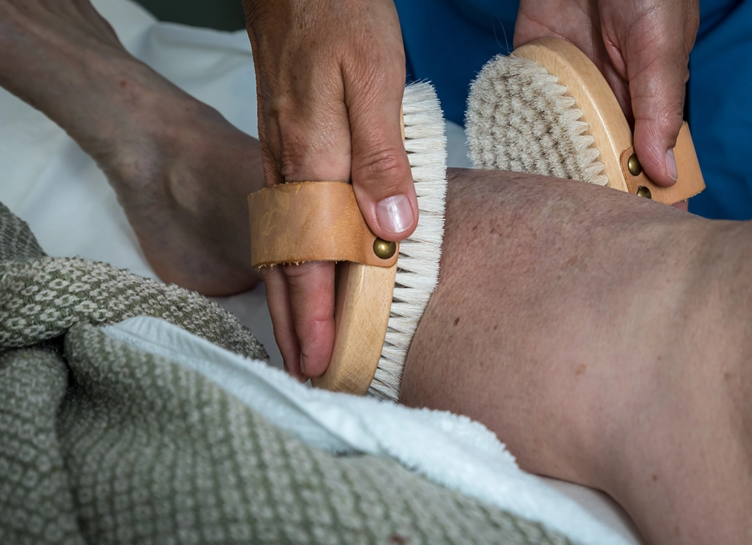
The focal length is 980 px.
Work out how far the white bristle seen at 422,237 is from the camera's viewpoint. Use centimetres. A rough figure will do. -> 40 centimetres.
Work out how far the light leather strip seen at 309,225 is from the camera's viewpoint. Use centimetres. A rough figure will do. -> 38 centimetres.
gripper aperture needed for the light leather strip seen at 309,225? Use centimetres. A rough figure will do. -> 3 centimetres.
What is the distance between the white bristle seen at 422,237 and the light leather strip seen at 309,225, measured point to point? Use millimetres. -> 50 millimetres.
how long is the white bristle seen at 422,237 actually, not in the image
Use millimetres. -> 129 millimetres.
